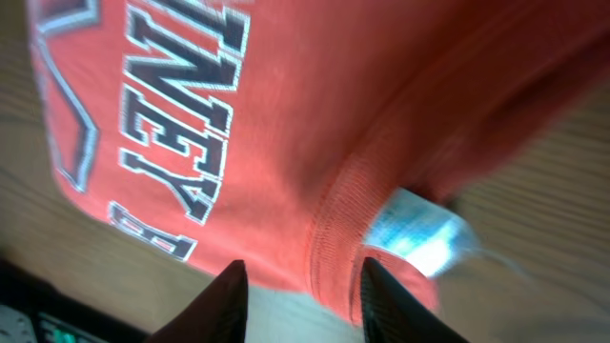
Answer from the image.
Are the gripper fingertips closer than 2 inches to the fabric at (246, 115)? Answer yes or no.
no

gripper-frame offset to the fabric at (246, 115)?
1.2 inches to the left, 1.1 inches up and 3.8 inches forward

